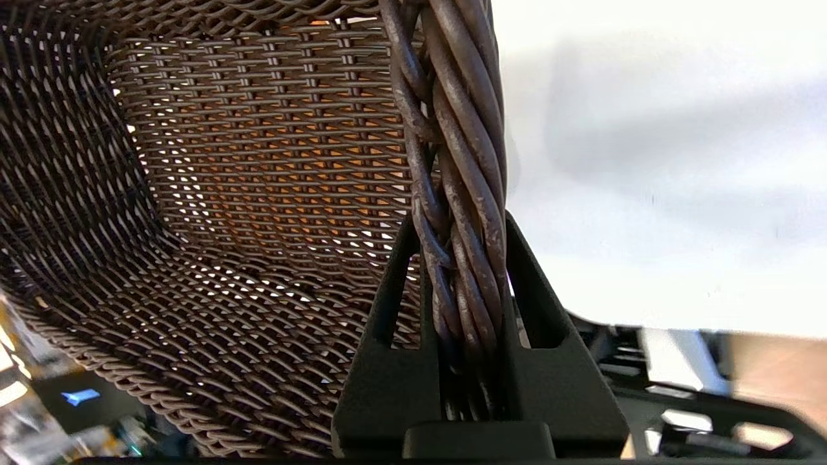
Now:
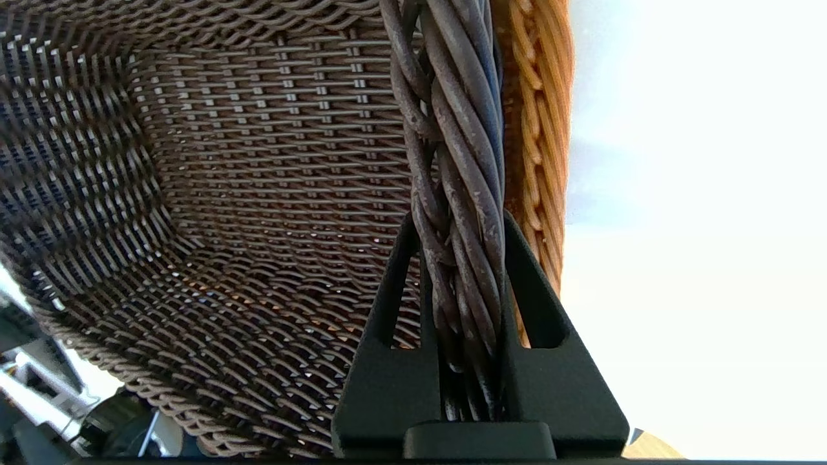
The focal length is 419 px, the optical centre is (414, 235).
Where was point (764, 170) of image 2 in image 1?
[528, 97]
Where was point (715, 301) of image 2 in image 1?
[548, 192]
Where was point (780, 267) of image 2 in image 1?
[566, 153]
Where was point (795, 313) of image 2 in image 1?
[590, 182]
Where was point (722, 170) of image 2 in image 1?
[509, 105]
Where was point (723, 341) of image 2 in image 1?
[567, 221]
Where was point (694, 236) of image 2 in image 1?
[516, 151]
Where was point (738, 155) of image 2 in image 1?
[512, 93]
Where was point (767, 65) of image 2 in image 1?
[500, 42]
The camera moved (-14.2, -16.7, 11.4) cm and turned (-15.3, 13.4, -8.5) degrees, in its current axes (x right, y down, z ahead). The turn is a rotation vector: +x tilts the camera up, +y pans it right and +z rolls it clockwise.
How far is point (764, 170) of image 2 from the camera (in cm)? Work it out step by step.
Same point in image 1: (528, 97)
Lens distortion: small
Without the rotation = (528, 97) rotated by (15.3, -13.4, 8.5) degrees = (464, -19)
Disparity in x = 464 - 764 = -300 px
Pixels from centre = 464 - 414 = 50 px
Depth = (focal length · move right - pixels from centre · move ahead) / disparity = (419 · (-14.2) - 50 · 11.4) / (-300) = (-5949.8 - 570) / (-300) = -6519.8 / (-300) = 21.7 cm
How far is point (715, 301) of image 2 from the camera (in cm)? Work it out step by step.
Same point in image 1: (548, 192)
Lens distortion: small
Without the rotation = (548, 192) rotated by (15.3, -13.4, 8.5) degrees = (463, 92)
Disparity in x = 463 - 715 = -252 px
Pixels from centre = 463 - 414 = 49 px
Depth = (focal length · move right - pixels from centre · move ahead) / disparity = (419 · (-14.2) - 49 · 11.4) / (-252) = (-5949.8 - 558.6) / (-252) = -6508.4 / (-252) = 25.8 cm
